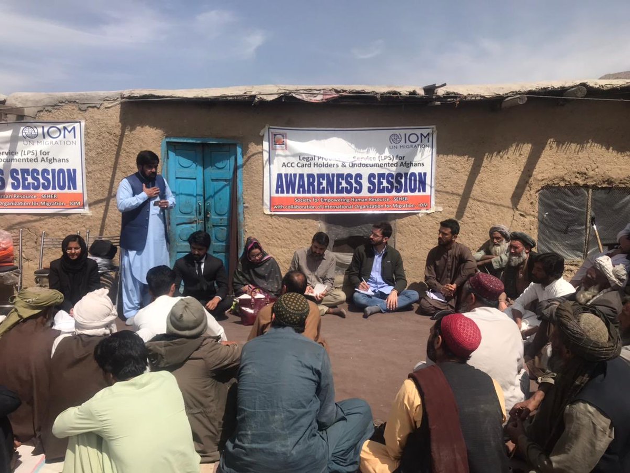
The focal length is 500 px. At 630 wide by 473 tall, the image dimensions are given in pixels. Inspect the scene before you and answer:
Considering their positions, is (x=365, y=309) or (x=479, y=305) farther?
(x=365, y=309)

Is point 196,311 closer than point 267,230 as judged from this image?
Yes

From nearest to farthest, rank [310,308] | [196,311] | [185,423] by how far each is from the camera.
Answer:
[185,423]
[196,311]
[310,308]

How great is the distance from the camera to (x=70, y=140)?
613cm

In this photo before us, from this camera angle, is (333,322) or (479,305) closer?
(479,305)

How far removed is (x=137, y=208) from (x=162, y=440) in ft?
12.3

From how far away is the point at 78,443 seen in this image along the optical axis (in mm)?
2144

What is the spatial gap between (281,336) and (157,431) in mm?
701

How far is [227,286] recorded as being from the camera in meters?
5.71

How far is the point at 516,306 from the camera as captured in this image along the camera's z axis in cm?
450

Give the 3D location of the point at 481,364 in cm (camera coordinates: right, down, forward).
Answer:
(89, 68, 264)

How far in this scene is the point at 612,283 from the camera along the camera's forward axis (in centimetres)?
392

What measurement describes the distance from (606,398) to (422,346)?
115 inches

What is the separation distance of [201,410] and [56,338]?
1013mm

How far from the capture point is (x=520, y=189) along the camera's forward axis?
6478 millimetres

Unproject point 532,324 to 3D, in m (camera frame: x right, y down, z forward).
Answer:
(1.92, 0.78, 4.41)

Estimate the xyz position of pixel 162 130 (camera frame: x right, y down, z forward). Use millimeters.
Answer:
(-1877, -1309, 6140)

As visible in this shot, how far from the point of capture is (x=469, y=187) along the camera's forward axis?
6466 millimetres

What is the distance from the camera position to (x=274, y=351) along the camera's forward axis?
2.37m

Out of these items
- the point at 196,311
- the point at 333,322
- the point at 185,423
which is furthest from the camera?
the point at 333,322

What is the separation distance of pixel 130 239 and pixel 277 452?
3841 millimetres

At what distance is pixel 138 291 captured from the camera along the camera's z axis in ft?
18.3

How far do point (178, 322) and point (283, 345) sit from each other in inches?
27.1
